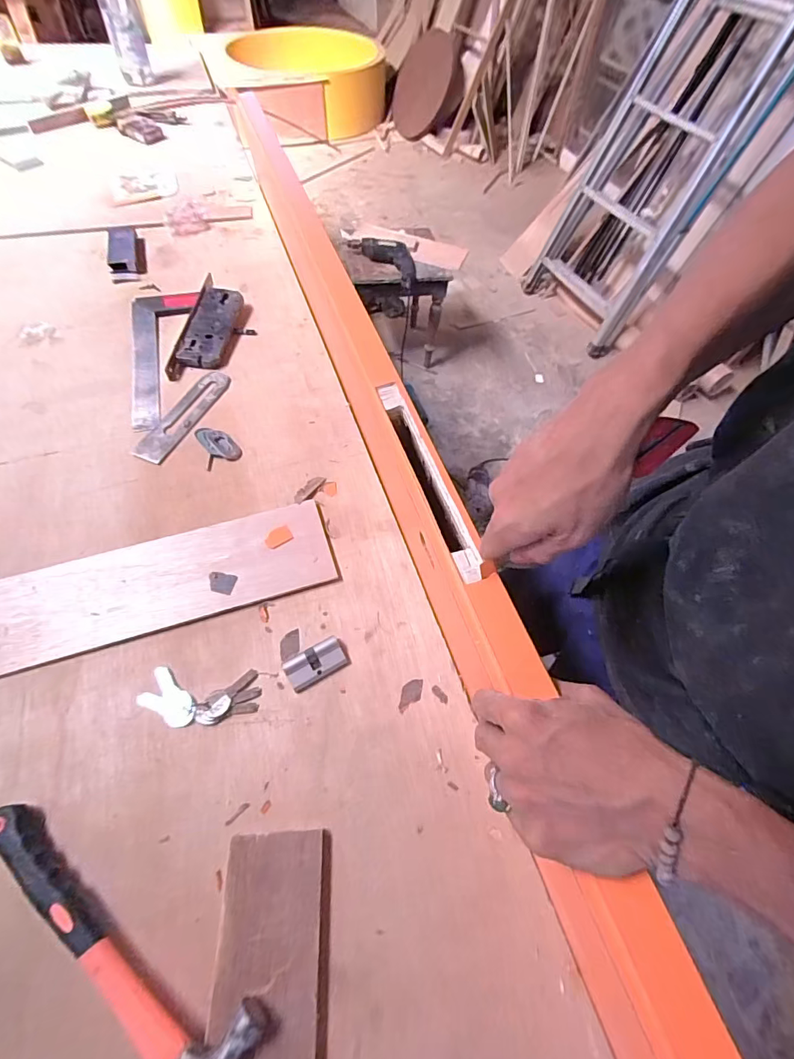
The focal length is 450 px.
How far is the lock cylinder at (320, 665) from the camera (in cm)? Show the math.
Edge pixels: (287, 680), (345, 646)
Actual size: about 6.9 cm
Size in pixels = sqrt((345 - 287)^2 + (680 - 646)^2) = 67 px
Depth = focal length * actual size / size in pixels = 450 * 6.9 / 67 = 46.3 cm
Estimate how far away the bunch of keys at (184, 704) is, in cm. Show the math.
Edge pixels: (136, 697), (257, 701)
Actual size: about 11.9 cm
Size in pixels = sqrt((257 - 136)^2 + (701 - 697)^2) = 121 px
Depth = focal length * actual size / size in pixels = 450 * 11.9 / 121 = 44.3 cm
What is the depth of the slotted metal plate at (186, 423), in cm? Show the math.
Edge pixels: (224, 373), (141, 459)
Actual size: about 17.2 cm
Size in pixels = sqrt((224 - 141)^2 + (459 - 373)^2) = 120 px
Depth = focal length * actual size / size in pixels = 450 * 17.2 / 120 = 64.5 cm
